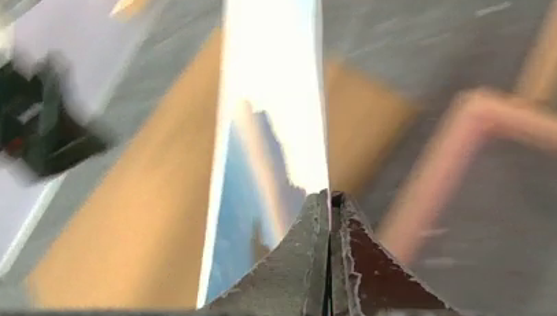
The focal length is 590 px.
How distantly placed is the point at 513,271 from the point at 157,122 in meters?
0.443

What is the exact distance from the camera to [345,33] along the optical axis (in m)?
0.580

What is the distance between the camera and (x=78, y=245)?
69.2cm

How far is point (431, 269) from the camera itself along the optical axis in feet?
1.418

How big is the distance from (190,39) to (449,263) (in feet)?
1.454

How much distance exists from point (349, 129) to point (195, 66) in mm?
248

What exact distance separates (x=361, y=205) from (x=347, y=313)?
0.419 metres

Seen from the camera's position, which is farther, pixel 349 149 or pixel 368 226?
pixel 349 149

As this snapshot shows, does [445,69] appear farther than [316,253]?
Yes

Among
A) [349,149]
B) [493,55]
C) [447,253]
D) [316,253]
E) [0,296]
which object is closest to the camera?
[316,253]

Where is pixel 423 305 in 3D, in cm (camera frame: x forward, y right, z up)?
(7.7, 1.9, -1.9)

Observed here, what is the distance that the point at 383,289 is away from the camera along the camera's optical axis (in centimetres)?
8.5

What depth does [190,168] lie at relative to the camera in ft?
2.074

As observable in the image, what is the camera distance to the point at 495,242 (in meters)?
0.411

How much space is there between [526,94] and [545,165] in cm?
6.2

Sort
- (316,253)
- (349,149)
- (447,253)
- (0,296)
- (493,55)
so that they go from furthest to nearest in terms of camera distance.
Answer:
(0,296) > (349,149) > (493,55) > (447,253) > (316,253)

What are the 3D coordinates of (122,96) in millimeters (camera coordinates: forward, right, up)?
(765, -193, 77)

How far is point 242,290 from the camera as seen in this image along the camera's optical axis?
0.286 ft

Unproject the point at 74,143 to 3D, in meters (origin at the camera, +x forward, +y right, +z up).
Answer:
(0.492, -0.161, 0.012)

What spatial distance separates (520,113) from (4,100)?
37.9 cm

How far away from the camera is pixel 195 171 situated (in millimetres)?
627

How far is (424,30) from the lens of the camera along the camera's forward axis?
20.58 inches
